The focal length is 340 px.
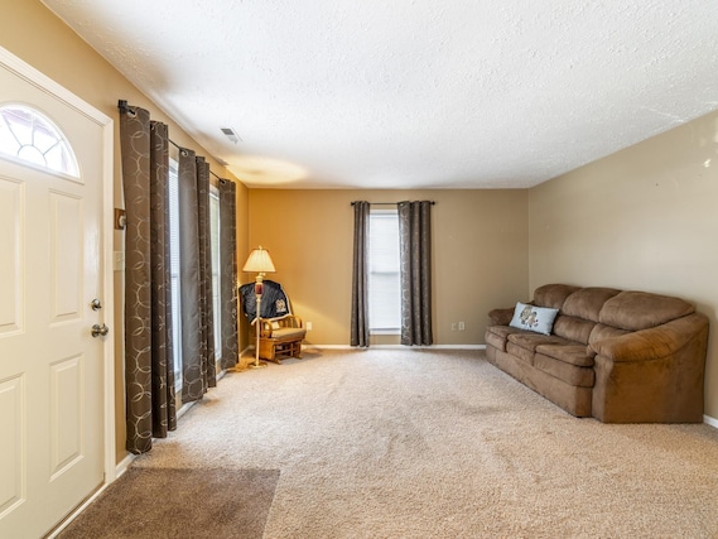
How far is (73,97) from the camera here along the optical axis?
1748 millimetres

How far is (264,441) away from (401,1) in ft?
9.04

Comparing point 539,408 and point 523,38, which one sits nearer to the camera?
point 523,38

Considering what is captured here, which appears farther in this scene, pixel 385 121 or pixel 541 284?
pixel 541 284

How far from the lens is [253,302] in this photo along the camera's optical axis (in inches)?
181

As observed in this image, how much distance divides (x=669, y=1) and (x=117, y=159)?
2951 mm

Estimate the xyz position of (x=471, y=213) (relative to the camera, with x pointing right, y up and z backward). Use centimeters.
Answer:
(173, 85, -528)

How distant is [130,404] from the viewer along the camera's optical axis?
2.14 m

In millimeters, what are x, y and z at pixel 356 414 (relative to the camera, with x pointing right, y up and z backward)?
(-21, -1238, -2938)

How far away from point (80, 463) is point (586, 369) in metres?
3.51

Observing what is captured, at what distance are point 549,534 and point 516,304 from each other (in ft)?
11.9

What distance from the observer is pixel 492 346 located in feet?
14.3

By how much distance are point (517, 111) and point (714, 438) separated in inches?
110

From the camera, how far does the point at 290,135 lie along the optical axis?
10.2 ft

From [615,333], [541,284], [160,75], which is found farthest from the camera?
[541,284]

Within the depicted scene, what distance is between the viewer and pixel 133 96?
89.7 inches

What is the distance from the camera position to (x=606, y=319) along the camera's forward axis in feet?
10.8

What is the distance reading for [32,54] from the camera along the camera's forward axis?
1.52 m

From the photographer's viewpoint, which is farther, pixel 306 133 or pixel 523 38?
pixel 306 133

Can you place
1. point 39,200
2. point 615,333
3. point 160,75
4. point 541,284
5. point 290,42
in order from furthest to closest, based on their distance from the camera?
1. point 541,284
2. point 615,333
3. point 160,75
4. point 290,42
5. point 39,200

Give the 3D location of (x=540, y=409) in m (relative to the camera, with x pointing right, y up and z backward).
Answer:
(1.60, -1.23, -3.02)

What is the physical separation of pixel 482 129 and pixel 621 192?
178cm

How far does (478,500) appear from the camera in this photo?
6.03ft
